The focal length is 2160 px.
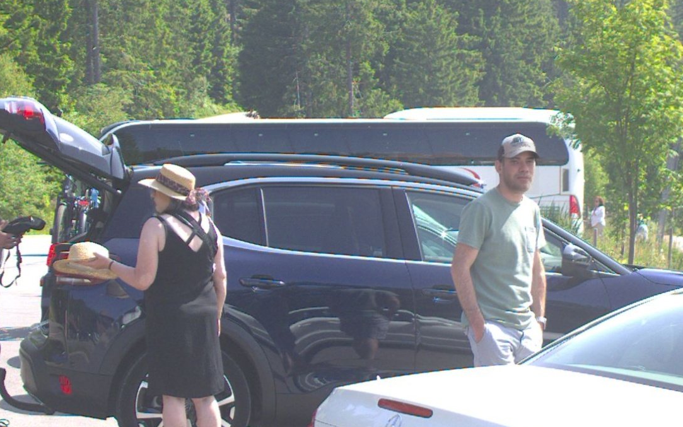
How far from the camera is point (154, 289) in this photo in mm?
10438

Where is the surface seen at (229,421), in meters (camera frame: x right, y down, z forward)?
(-0.55, 1.02, 10.62)

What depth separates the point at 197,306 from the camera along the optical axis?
10.5m

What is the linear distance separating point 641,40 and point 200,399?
17.1 meters

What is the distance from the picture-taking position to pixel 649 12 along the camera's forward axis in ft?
87.8

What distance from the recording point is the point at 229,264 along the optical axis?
417 inches

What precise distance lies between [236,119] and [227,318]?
4387 centimetres

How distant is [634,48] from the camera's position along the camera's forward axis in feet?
88.1

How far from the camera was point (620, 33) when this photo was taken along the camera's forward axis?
89.1 ft

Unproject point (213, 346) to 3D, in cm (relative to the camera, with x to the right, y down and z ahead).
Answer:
(-63, 65, 1053)

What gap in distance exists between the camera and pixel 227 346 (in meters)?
10.6

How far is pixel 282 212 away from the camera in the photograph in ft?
37.8

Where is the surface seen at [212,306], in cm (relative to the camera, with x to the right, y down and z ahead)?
(-63, 45, 1053)

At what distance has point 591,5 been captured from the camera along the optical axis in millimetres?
27005

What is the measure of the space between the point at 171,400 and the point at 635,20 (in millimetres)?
17506
